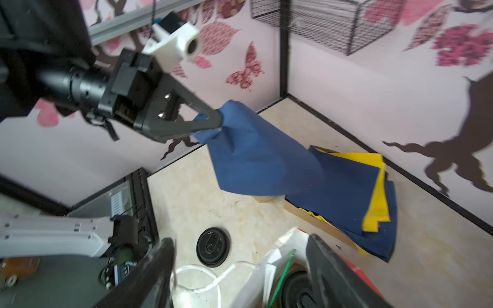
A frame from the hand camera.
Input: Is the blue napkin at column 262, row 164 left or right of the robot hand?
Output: right
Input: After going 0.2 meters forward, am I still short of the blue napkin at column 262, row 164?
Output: no
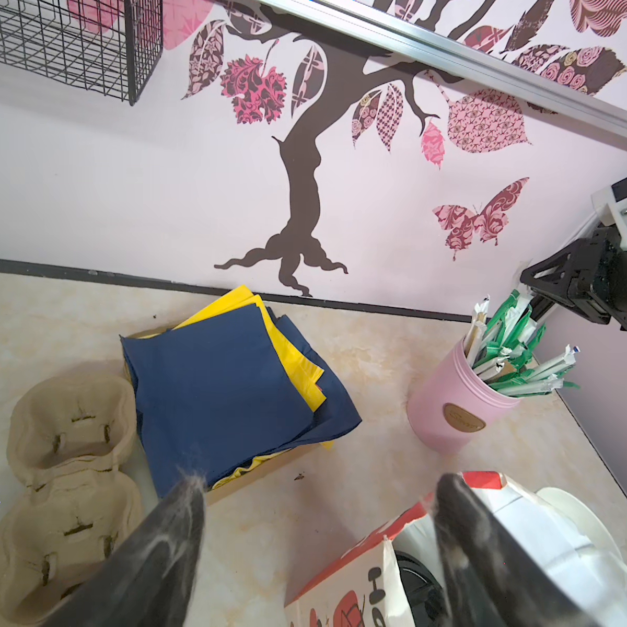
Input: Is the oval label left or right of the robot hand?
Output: right
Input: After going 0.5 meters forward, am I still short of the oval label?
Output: no
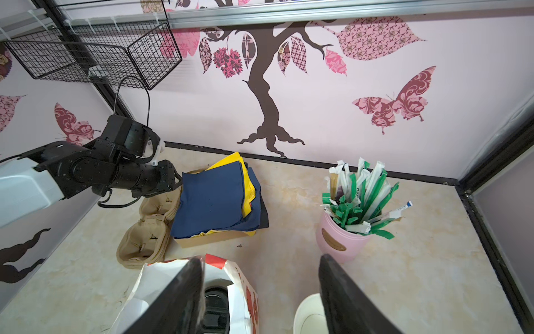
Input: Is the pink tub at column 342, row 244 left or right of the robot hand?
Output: right
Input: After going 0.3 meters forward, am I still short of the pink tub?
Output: no
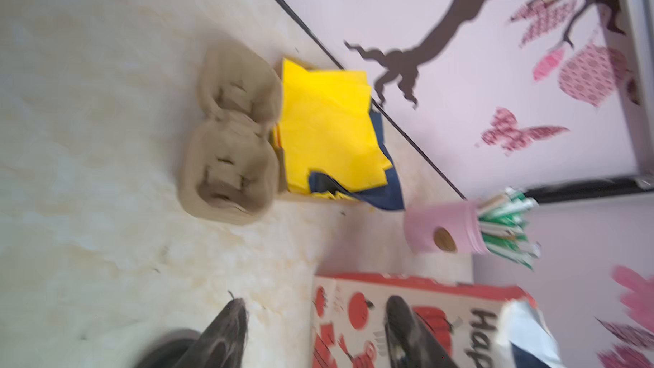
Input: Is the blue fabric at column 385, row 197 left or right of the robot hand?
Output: right
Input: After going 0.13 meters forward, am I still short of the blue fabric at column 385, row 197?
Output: yes
